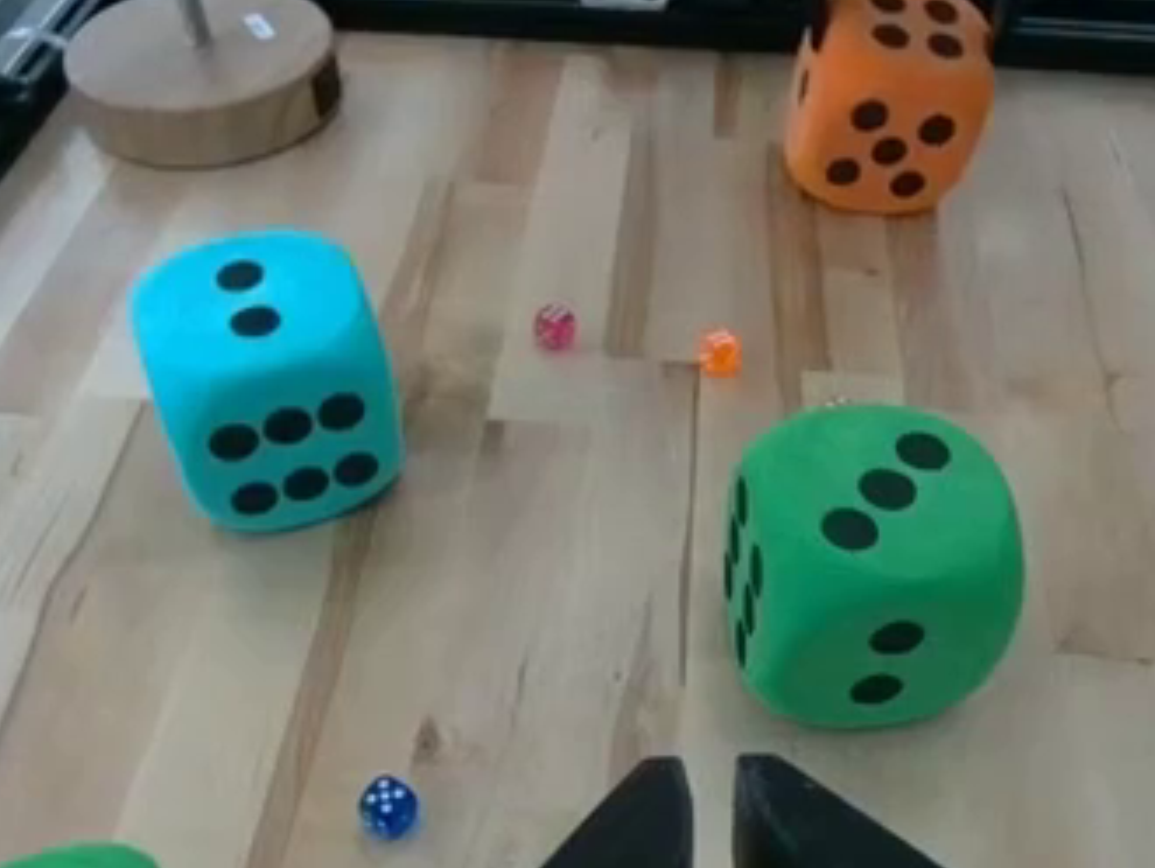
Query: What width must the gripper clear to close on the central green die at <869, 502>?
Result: 90 millimetres
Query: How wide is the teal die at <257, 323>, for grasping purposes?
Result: 78 millimetres
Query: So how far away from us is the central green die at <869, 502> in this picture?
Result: 338 millimetres
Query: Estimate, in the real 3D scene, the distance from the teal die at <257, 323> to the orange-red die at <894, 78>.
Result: 312 millimetres
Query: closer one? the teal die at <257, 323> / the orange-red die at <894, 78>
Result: the teal die
